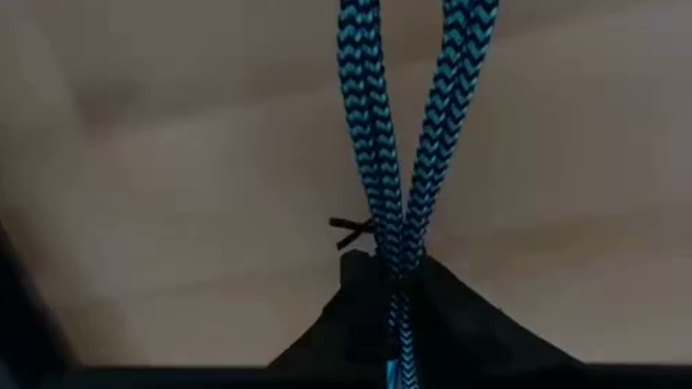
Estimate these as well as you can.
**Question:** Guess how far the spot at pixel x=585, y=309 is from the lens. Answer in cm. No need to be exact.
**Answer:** around 13 cm

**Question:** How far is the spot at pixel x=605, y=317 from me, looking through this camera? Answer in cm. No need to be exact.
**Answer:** around 13 cm

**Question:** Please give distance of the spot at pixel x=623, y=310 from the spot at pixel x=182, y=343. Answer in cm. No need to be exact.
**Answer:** around 14 cm

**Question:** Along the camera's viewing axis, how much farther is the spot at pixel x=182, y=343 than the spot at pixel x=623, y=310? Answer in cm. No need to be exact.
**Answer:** around 3 cm

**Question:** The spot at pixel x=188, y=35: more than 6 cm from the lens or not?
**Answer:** yes

